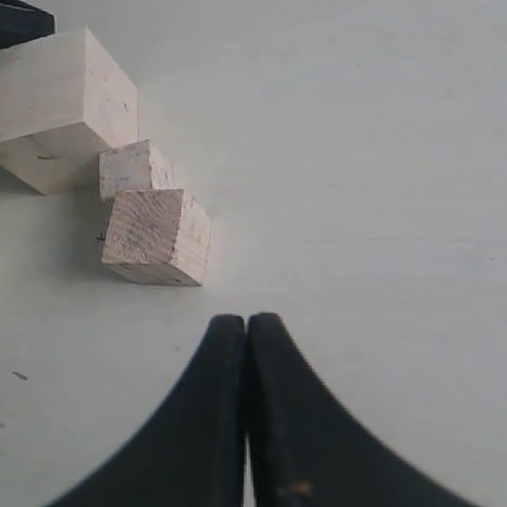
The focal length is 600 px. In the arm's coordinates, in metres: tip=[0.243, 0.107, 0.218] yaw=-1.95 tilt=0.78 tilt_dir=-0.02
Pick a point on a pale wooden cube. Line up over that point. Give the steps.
Pale wooden cube: at (59, 101)
Where the gripper would land: (371, 399)
Offset right in the picture ≈ -0.179 m
Offset up in the picture ≈ 0.181 m
Picture right, in the arm's axes = (cos(yaw), sin(yaw)) = (cos(-1.95), sin(-1.95)) = (-0.370, -0.929)
Picture up, in the arm's axes = (-sin(yaw), cos(yaw)) = (0.929, -0.370)
Move = offset right × picture right + offset up × picture up = -0.179 × (-0.370, -0.929) + 0.181 × (0.929, -0.370) = (0.234, 0.099) m
Goal = tip + move = (0.243, 0.107) + (0.234, 0.099) = (0.477, 0.206) m
Distance to move = √(0.234² + 0.099²) = 0.254 m
Already lined up (within 0.02 m)? 0.254 ≥ 0.02, so no
